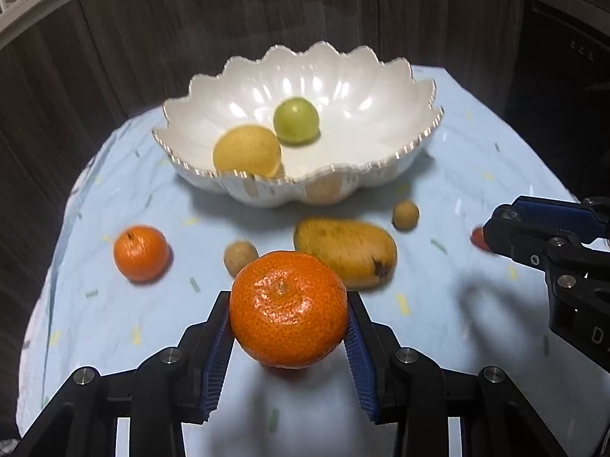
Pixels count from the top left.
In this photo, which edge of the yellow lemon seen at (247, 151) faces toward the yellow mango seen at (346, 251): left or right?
right
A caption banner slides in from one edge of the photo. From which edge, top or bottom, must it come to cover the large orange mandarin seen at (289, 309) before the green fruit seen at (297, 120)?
bottom
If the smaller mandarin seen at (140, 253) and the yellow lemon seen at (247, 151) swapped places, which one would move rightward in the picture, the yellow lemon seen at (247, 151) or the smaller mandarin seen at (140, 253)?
the smaller mandarin
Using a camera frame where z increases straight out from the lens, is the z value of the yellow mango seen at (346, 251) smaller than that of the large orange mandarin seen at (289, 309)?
no
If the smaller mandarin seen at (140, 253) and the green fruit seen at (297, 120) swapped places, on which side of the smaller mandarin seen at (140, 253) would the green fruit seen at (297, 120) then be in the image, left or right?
left
